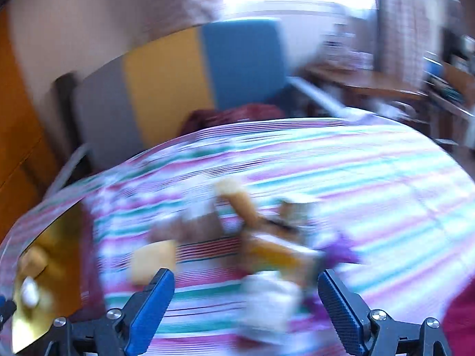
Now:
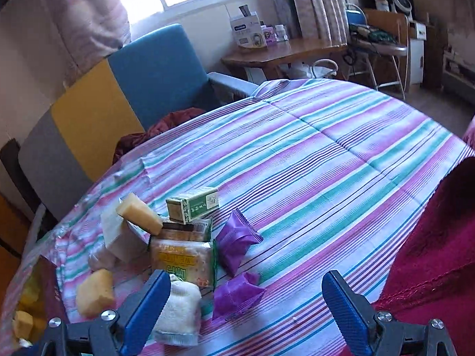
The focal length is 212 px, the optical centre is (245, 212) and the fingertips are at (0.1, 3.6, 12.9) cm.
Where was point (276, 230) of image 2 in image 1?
[364, 254]
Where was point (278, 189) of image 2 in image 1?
[365, 218]
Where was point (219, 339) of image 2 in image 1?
[299, 341]
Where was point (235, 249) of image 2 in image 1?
[330, 262]
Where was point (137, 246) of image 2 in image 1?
[217, 228]
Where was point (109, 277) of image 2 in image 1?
[175, 250]
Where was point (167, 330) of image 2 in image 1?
[260, 326]
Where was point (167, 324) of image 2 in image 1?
[262, 320]
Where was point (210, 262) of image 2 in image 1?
[310, 268]
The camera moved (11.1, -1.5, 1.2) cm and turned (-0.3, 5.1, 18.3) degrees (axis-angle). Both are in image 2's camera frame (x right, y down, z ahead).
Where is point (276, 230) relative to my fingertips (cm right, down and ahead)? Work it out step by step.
Same point in image 1: (364, 254)
Lens distortion: too large to triangulate
Depth by eye ≈ 25.8 cm
Right of the camera = (x − centre x) × depth / focal length = (276 − 245) × 25.8 / 212 = 3.8 cm
Down from the camera = (y − centre y) × depth / focal length = (230 − 212) × 25.8 / 212 = 2.2 cm
Offset = (right, down, depth) − fingertips = (3.8, 2.2, 25.8) − (0.1, 3.6, 12.9) = (3.7, -1.4, 12.9) cm
Is that point where the fingertips would close? no
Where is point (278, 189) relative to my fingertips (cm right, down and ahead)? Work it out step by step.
Same point in image 1: (365, 218)
Lens distortion: too large to triangulate
Depth by eye ≈ 30.0 cm
Right of the camera ≈ 4.6 cm
Down from the camera ≈ -3.4 cm
Offset = (right, down, depth) − fingertips = (4.6, -3.4, 30.0) − (0.1, 3.6, 12.9) = (4.5, -7.0, 17.1) cm
Is that point where the fingertips would close? no
